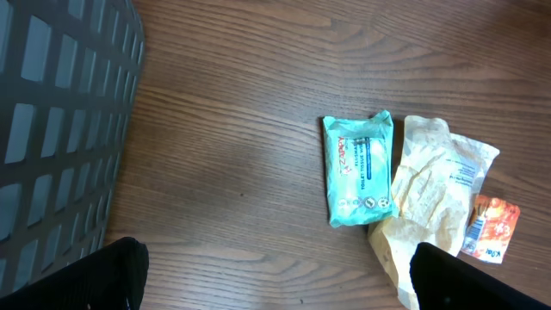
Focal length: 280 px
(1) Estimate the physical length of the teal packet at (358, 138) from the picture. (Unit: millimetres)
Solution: It measures roughly 119 mm.
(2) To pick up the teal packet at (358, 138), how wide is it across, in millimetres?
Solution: Just about 69 mm.
